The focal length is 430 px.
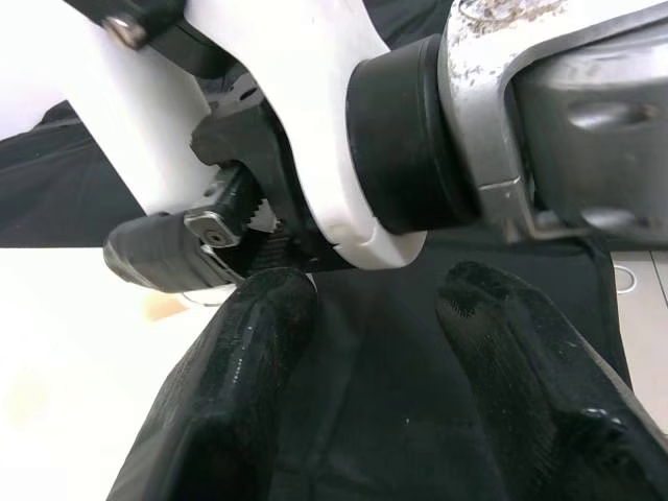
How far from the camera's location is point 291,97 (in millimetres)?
81

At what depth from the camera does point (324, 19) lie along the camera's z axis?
0.266 ft

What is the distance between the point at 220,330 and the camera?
0.232 ft

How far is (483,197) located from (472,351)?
2.9 cm

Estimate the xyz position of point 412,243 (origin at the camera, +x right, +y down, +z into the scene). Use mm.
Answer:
(16, -2, 94)

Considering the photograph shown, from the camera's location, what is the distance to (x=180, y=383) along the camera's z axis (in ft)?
0.202

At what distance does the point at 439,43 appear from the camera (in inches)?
2.98

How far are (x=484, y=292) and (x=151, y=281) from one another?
9.5 cm

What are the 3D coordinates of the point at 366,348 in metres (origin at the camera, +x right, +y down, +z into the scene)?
(0.012, 0.042, 0.183)

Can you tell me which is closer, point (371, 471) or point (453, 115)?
point (453, 115)

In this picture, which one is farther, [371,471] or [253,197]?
[371,471]

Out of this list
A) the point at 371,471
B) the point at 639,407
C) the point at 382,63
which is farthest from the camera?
the point at 371,471

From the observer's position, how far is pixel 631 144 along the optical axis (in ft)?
0.199

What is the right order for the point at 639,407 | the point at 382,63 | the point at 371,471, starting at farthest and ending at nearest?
the point at 371,471 → the point at 382,63 → the point at 639,407

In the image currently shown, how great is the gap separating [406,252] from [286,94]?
0.040 m

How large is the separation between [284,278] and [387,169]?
0.032 m

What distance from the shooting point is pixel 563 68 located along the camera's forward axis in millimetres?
62

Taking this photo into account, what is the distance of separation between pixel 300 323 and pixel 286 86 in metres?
0.047

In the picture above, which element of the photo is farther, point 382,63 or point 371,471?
point 371,471

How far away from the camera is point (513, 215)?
0.236 ft

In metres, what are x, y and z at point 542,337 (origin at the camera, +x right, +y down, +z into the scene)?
(0.030, 0.013, 0.063)

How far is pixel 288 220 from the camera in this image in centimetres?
8.9

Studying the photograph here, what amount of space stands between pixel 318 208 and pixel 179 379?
0.039 metres
